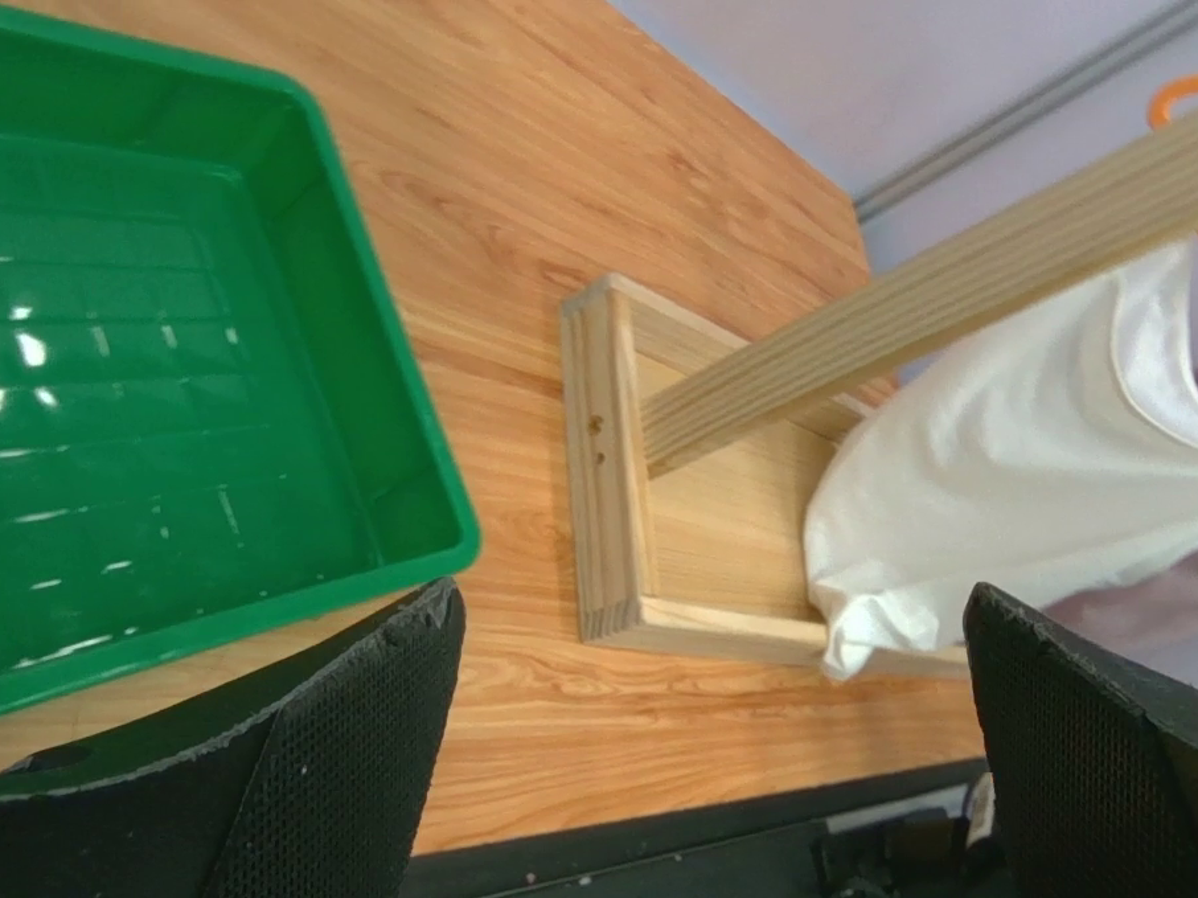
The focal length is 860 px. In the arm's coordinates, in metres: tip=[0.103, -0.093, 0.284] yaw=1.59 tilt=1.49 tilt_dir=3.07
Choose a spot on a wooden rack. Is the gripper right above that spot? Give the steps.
Wooden rack: at (708, 414)
Going straight down, the gripper lands at: (131, 810)
Gap right in the image ≈ 0.192 m
Gap up in the image ≈ 0.238 m
Image right, in the arm's axes = (cos(yaw), sin(yaw)) = (cos(1.59), sin(1.59)) = (-0.019, 1.000)
Image up, in the arm's axes = (-sin(yaw), cos(yaw)) = (-1.000, -0.019)
Move = gap right · image right + gap up · image up = 0.192 · (-0.019, 1.000) + 0.238 · (-1.000, -0.019) = (-0.242, 0.187) m
New position = tip + move = (0.103, -0.093) + (-0.242, 0.187) = (-0.139, 0.094) m
Distance to move = √((-0.242)² + 0.187²) = 0.306 m
Lined up (within 0.02 m)? 0.306 ≥ 0.02, so no
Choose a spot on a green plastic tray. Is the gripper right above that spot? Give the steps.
Green plastic tray: at (160, 478)
Going straight down, the gripper lands at: (131, 810)
Gap right in the image ≈ -0.033 m (measured in the arm's xy plane; from this camera angle, the point appears right of the landing spot)
Gap up in the image ≈ 0.127 m
Image right, in the arm's axes = (cos(yaw), sin(yaw)) = (cos(1.59), sin(1.59)) = (-0.019, 1.000)
Image up, in the arm's axes = (-sin(yaw), cos(yaw)) = (-1.000, -0.019)
Move = gap right · image right + gap up · image up = -0.033 · (-0.019, 1.000) + 0.127 · (-1.000, -0.019) = (-0.126, -0.035) m
New position = tip + move = (0.103, -0.093) + (-0.126, -0.035) = (-0.023, -0.128) m
Distance to move = √((-0.126)² + (-0.035)²) = 0.131 m
Lined up (within 0.02 m)? 0.131 ≥ 0.02, so no
